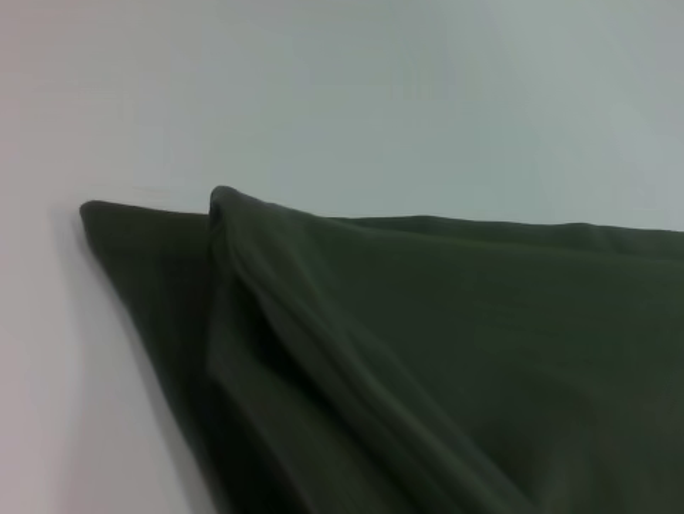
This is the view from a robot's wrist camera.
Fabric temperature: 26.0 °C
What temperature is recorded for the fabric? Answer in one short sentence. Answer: The fabric's recorded temperature is 26.0 °C.
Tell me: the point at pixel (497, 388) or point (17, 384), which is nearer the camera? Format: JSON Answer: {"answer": "point (17, 384)"}
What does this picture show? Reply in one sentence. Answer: A piece of dark green fabric, folded over on itself, lies against a plain, pale surface.
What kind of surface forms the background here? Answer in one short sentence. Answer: It is a plain, smooth, whitish-grey surface.
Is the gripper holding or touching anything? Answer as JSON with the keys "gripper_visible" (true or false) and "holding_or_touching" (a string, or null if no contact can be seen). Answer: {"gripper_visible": false, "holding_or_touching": null}
